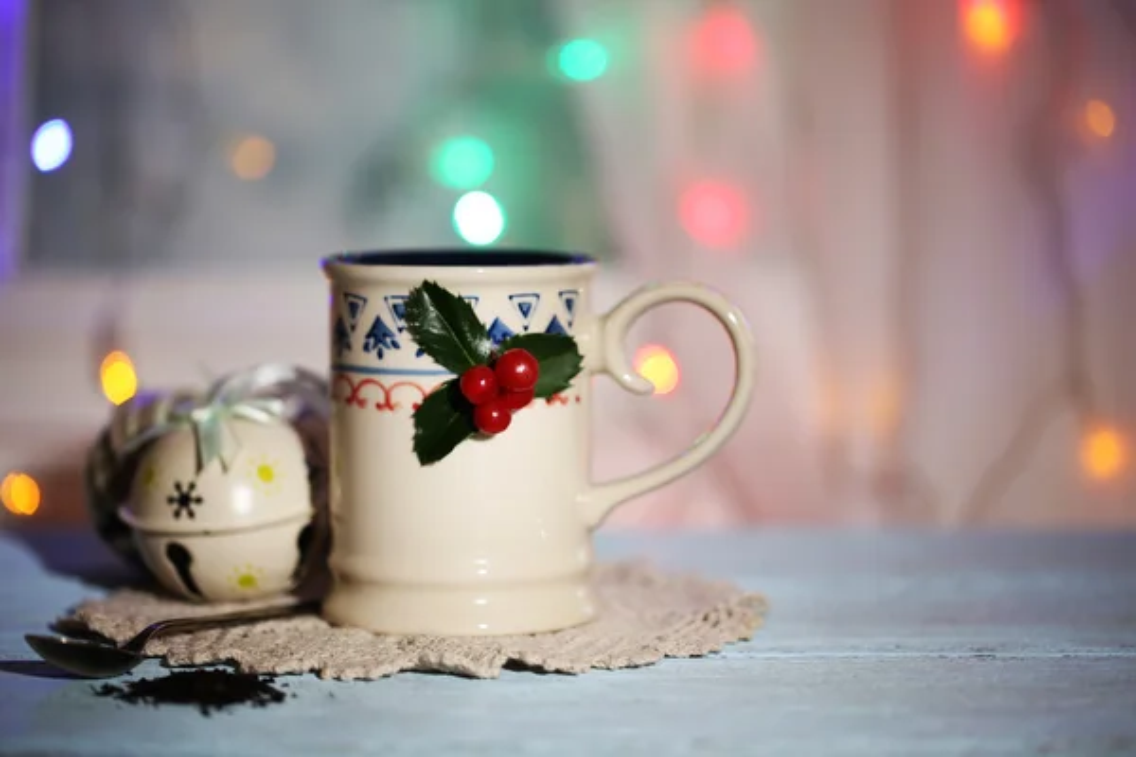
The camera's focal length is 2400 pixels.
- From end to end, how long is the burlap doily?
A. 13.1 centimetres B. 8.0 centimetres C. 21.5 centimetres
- C.
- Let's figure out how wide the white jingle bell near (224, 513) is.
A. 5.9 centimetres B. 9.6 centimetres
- A.
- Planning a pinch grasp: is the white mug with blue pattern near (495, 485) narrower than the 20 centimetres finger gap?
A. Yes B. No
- A.
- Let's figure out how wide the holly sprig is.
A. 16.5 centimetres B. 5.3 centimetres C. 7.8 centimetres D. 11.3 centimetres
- B.
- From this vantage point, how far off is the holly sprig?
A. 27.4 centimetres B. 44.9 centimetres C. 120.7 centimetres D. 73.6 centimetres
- D.
